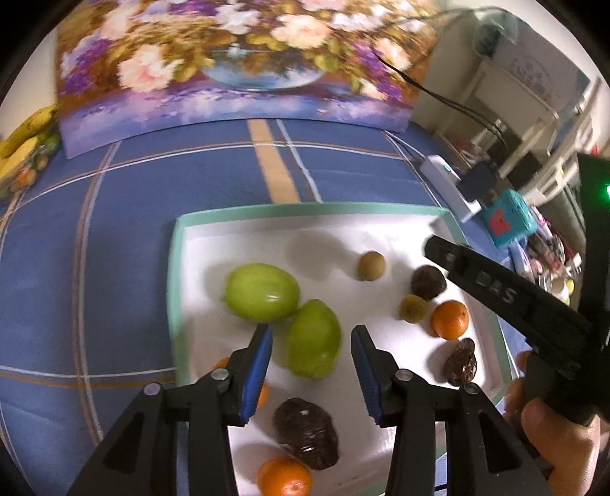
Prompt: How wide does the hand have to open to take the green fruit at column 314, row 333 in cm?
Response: 3.4 centimetres.

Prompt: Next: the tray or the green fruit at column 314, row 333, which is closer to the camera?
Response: The green fruit.

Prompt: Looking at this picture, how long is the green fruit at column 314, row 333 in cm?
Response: 4.9 centimetres.

